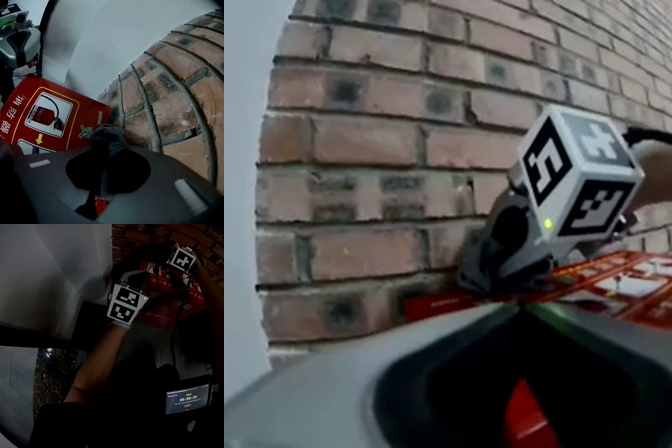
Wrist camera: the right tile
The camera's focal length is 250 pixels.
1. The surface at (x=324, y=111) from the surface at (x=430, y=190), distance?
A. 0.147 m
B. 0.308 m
A. 0.147 m
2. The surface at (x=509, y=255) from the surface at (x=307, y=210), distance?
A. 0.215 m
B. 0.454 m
A. 0.215 m
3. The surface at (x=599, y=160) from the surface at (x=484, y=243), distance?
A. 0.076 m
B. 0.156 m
B. 0.156 m
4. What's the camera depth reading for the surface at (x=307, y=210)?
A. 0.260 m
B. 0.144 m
A. 0.260 m
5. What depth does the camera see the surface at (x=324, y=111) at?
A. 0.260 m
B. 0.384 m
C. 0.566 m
A. 0.260 m
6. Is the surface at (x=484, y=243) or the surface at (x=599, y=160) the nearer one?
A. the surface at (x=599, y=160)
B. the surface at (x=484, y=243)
A. the surface at (x=599, y=160)
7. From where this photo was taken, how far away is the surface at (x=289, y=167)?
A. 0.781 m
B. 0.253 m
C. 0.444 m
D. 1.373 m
B. 0.253 m
